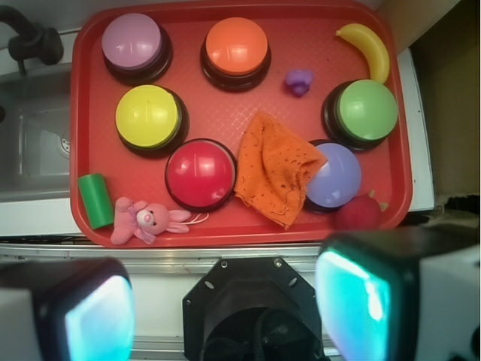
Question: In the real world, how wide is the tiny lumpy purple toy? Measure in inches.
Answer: 1.2 inches

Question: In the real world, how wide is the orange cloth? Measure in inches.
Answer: 3.6 inches

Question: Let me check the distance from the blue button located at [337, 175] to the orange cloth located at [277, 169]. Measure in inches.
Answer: 2.6 inches

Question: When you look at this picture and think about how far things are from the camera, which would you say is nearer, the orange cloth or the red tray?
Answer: the orange cloth

